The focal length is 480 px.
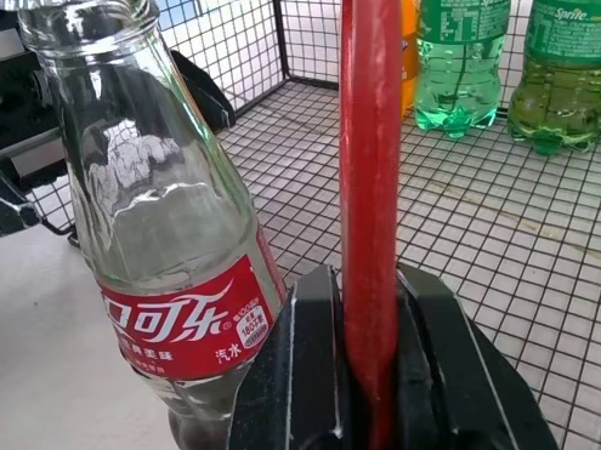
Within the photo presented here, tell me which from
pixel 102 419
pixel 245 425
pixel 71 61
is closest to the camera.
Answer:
pixel 245 425

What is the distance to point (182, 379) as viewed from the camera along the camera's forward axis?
0.456 ft

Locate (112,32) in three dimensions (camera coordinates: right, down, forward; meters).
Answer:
(-0.042, -0.043, 0.106)

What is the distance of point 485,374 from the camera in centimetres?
6.0

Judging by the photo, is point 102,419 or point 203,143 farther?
point 102,419

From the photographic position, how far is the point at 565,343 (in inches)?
8.44

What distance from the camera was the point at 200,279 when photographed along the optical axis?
12.8 centimetres

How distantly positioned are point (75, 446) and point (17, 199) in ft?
0.474

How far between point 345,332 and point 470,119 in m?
0.306

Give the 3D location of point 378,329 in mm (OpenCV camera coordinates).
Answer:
(10, 13, 61)

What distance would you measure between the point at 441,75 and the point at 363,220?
0.290 m

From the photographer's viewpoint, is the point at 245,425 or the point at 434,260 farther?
the point at 434,260

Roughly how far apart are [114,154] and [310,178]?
0.739 feet

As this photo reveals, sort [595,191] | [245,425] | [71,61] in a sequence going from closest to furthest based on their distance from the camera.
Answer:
[245,425] < [71,61] < [595,191]

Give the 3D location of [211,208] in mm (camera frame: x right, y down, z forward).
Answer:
(-24, -4, 128)

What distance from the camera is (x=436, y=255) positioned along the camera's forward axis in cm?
26.6

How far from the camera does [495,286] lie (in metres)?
0.244

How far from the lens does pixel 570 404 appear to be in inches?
7.61

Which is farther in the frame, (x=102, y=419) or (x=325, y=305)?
(x=102, y=419)

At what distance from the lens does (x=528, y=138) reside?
0.332 meters

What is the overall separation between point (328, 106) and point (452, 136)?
0.372 feet

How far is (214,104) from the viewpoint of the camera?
15.9 cm
